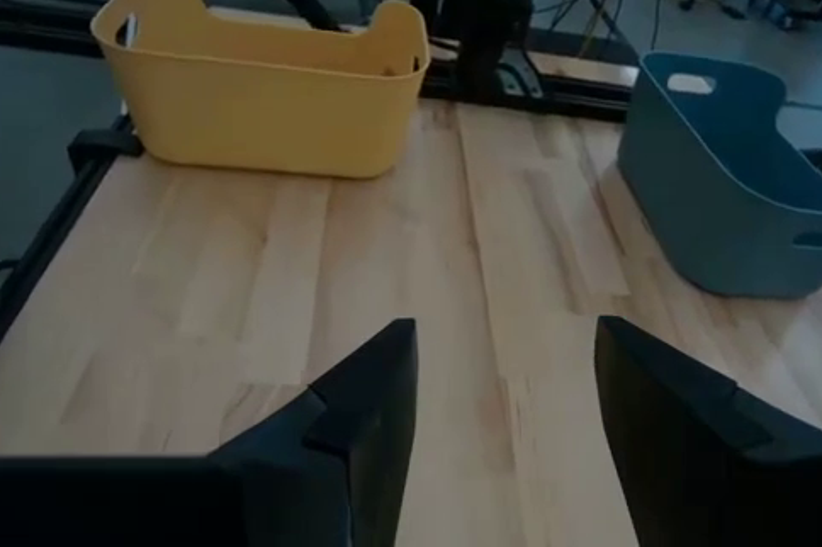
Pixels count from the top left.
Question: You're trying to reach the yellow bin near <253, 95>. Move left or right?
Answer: left

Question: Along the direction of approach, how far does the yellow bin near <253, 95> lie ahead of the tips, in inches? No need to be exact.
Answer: 15 in

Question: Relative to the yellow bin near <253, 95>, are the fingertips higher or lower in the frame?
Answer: lower

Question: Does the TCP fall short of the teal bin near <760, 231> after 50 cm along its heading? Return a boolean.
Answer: false

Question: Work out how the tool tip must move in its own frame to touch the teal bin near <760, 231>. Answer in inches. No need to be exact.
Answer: 10 in right; 4 in down; 13 in forward

